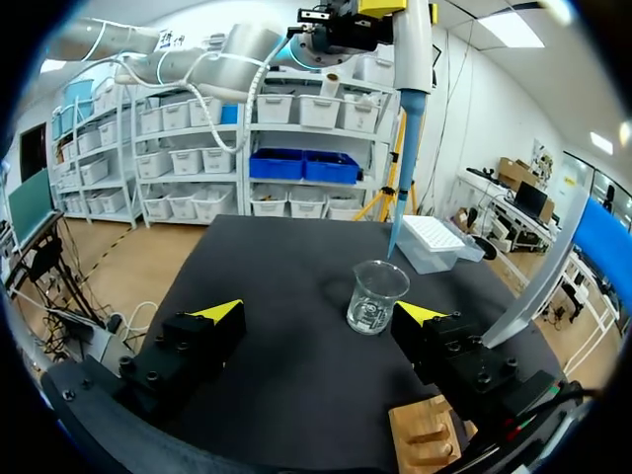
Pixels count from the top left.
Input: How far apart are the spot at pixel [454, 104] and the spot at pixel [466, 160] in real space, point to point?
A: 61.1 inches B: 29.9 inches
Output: B: 29.9 inches
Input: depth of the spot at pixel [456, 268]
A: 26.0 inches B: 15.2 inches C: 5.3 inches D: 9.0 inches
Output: B: 15.2 inches
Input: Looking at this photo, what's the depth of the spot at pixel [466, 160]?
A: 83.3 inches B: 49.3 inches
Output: A: 83.3 inches
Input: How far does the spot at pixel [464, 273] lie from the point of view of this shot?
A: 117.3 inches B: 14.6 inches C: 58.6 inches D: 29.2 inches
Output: B: 14.6 inches
